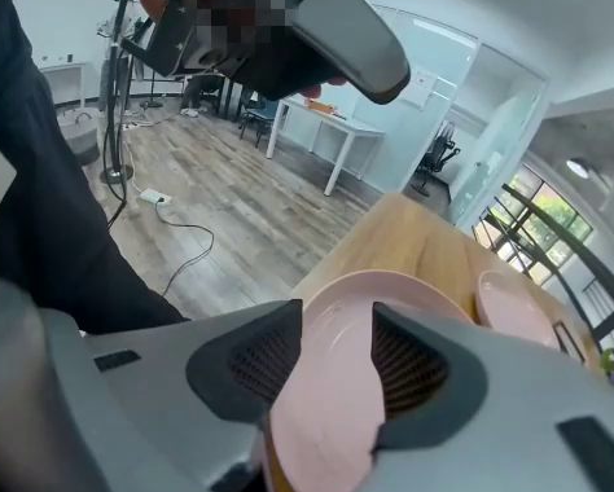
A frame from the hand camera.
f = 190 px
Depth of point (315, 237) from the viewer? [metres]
1.491 m

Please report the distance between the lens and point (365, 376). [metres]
0.169 m

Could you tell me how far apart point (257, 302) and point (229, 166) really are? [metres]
1.471 m

